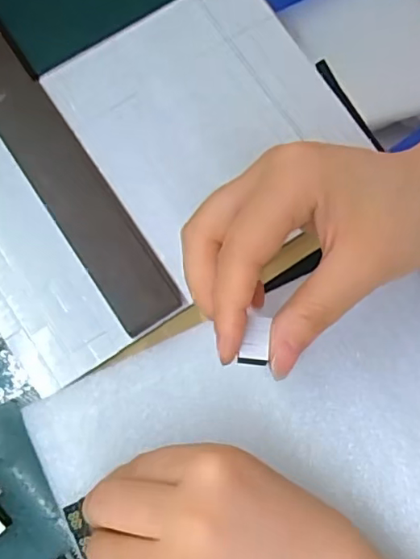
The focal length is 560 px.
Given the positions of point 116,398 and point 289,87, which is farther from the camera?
point 289,87

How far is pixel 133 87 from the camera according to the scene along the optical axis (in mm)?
313

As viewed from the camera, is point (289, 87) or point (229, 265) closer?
point (229, 265)

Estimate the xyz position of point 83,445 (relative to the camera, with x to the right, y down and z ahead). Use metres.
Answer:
(-0.060, 0.079, 0.262)

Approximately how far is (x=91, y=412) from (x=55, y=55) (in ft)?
0.655

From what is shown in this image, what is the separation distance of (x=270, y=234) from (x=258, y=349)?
0.145 feet

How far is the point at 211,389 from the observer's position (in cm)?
26.9

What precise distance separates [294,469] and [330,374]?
0.159 feet

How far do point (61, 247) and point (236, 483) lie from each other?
6.11 inches

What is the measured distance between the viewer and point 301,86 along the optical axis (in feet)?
1.054

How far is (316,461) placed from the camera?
0.855ft

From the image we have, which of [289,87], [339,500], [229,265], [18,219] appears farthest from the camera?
[289,87]

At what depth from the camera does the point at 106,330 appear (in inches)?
11.12

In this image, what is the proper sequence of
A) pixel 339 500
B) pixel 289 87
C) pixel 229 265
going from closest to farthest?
pixel 229 265
pixel 339 500
pixel 289 87

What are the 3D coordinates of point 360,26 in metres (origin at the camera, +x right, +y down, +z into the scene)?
(0.252, -0.421, 0.964)

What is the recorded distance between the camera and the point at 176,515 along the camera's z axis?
18.5 cm

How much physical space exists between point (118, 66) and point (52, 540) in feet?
0.810

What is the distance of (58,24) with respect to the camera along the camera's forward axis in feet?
1.091

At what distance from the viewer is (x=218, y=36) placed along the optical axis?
0.322 m

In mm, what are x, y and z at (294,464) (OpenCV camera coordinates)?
(40, 88, 260)

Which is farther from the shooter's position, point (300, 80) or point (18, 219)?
point (300, 80)

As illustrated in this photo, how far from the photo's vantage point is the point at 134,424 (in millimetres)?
265
